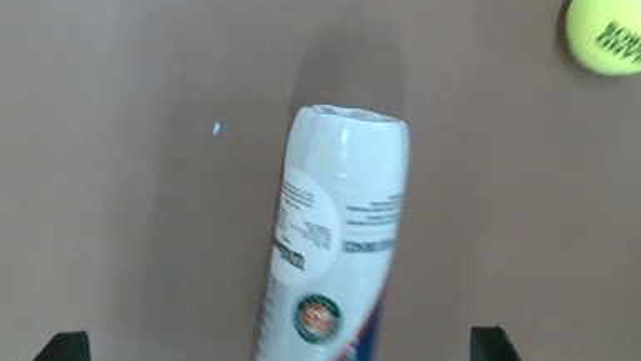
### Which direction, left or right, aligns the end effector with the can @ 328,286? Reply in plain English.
Compared with the jaws, the can @ 328,286 is off to the right.

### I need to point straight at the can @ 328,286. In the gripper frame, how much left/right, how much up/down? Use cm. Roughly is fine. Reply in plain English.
To line the gripper up with the can @ 328,286 in its own frame, it should move 2 cm to the right and 7 cm down.

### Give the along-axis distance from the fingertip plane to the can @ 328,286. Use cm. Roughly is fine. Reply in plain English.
Only counting the approach direction, the can @ 328,286 is forward of the fingertip plane by 20 cm.

